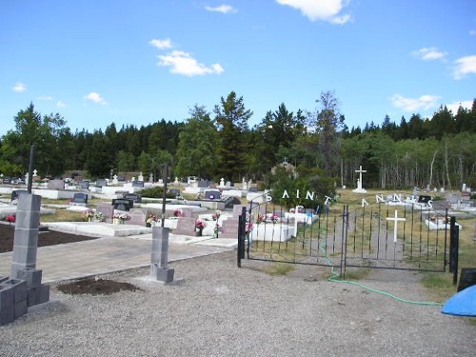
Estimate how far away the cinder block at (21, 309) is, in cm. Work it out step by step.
Edge pixels: (26, 300), (15, 319)
Physical size ≈ 25.0 cm
Apparent size = √((26 - 15)² + (319 - 300)²) = 22 px
Focal length ≈ 460 px
Distance = focal length × physical size / apparent size = 460 × 25.0 / 22 = 522.7 cm
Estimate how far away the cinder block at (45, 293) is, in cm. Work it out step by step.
Edge pixels: (45, 283), (44, 302)
Physical size ≈ 23.7 cm
Apparent size = √((45 - 44)² + (302 - 283)²) = 19 px
Distance = focal length × physical size / apparent size = 460 × 23.7 / 19 = 573.8 cm
